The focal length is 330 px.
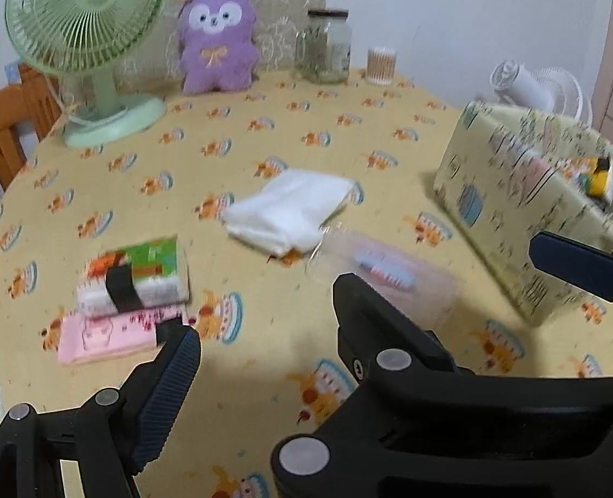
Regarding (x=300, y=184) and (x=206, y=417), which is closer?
(x=206, y=417)

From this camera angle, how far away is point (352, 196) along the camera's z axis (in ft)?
0.982

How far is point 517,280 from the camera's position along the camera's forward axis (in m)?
0.203

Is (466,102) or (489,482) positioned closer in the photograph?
(489,482)

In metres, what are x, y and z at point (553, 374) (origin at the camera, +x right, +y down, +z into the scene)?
(0.165, 0.085, 0.168)

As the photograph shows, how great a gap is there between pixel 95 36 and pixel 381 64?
1.591 ft

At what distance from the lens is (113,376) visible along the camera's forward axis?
16.6 cm

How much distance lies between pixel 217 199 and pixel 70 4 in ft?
0.952

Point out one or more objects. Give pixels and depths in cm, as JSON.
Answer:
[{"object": "green-topped tissue pack", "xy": [135, 278], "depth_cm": 17.9}, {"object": "pink packet", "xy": [109, 335], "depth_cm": 17.7}]

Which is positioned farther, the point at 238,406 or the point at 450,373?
the point at 238,406

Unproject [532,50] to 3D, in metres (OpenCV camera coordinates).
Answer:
(0.673, -0.580, 0.686)

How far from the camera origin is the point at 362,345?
81 millimetres

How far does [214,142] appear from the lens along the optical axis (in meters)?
0.377

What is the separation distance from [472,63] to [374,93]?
1.360 ft

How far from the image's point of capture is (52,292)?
0.677ft

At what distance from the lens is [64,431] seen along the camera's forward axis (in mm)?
60

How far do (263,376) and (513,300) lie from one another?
0.612 ft

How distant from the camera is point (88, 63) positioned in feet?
0.958
